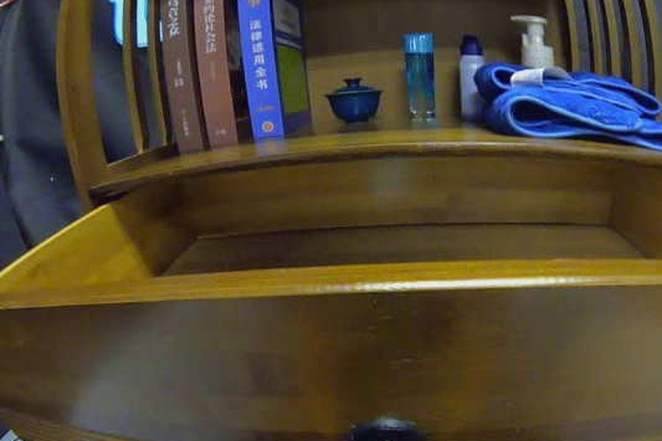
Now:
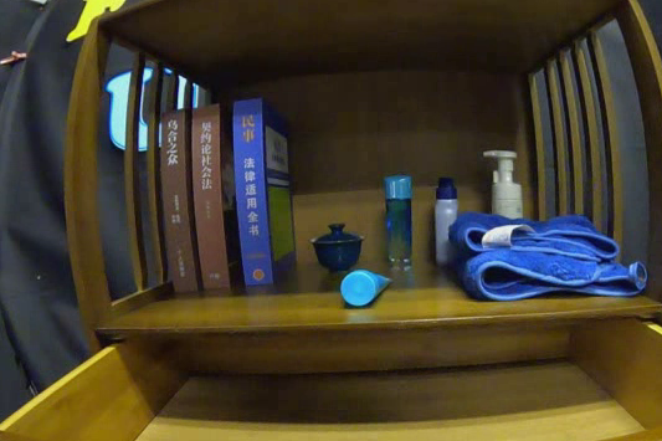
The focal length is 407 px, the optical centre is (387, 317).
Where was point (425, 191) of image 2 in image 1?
[449, 52]
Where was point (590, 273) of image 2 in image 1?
[632, 122]
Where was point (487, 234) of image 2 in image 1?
[516, 74]
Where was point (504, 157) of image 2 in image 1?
[534, 21]
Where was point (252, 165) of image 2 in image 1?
[259, 26]
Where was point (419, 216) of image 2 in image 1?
[442, 73]
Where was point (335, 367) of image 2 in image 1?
[352, 219]
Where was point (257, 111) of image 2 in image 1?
out of view
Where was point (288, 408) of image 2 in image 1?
[298, 260]
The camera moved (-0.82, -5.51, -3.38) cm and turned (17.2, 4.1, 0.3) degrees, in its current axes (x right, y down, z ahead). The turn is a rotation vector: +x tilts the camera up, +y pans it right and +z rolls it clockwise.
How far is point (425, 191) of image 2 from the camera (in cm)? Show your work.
Same point in image 1: (449, 52)
Lens distortion: too large to triangulate
Depth ≈ 62.8 cm
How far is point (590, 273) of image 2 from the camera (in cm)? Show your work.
Same point in image 1: (632, 122)
Lens distortion: too large to triangulate
Depth ≈ 34.1 cm
